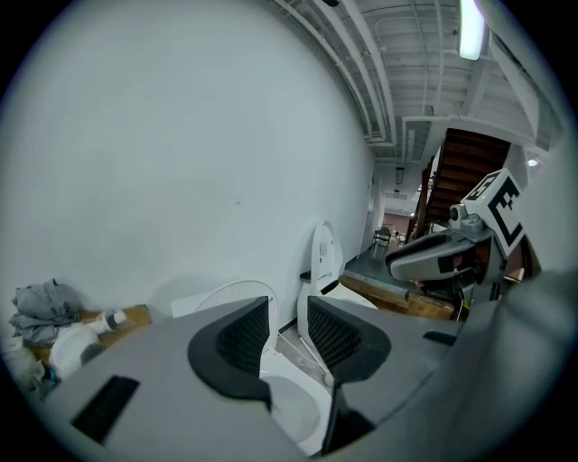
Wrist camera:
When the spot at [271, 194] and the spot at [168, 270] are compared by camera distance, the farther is the spot at [271, 194].
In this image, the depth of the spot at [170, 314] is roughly 15.7 inches.
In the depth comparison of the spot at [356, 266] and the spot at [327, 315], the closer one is the spot at [327, 315].
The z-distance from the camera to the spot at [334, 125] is 40.4 inches.
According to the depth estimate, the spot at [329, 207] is 46.6 inches from the camera.
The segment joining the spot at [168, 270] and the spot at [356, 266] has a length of 94.1 inches.
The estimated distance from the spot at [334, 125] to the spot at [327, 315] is 56.8 inches.
